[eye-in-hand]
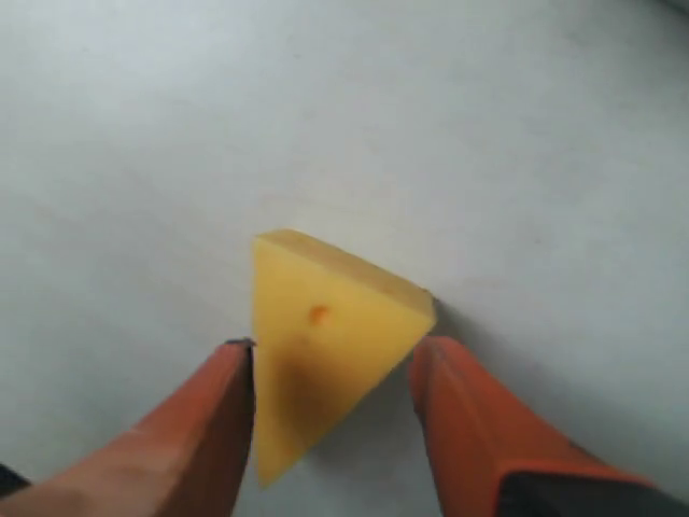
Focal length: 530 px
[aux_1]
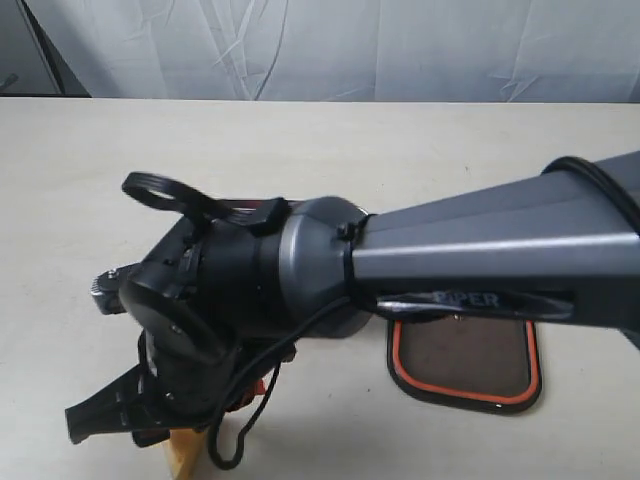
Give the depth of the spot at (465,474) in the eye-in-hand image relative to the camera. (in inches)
3.5 inches
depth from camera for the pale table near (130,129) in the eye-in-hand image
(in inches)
6.9 inches
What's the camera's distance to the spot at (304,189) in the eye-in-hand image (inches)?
6.6 inches
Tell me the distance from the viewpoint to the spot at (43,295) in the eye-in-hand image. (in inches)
7.4 inches
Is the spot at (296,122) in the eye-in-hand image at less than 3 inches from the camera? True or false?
False
